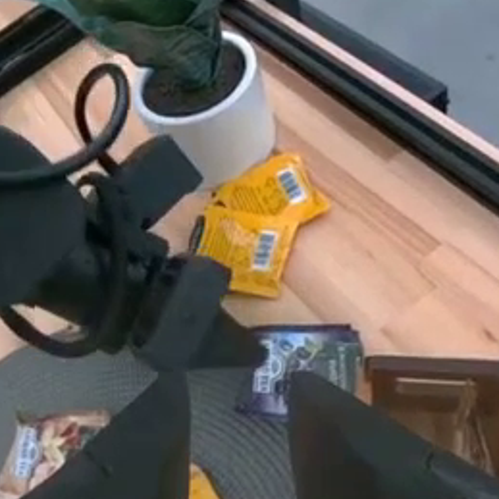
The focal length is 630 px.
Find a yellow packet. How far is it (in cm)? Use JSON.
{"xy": [241, 239], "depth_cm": 44.1}
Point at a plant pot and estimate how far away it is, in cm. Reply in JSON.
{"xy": [224, 133], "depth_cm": 44.3}
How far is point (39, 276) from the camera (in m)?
0.235
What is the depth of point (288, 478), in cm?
35.8
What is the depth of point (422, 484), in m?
0.066
